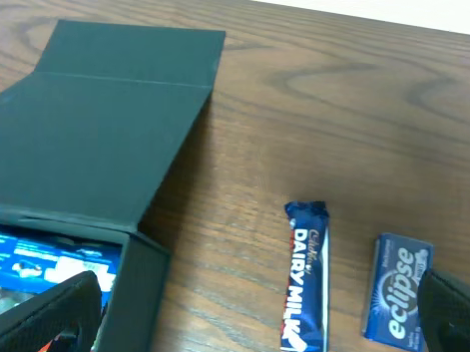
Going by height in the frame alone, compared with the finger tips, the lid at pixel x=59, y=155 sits higher.
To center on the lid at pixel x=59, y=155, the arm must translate left.
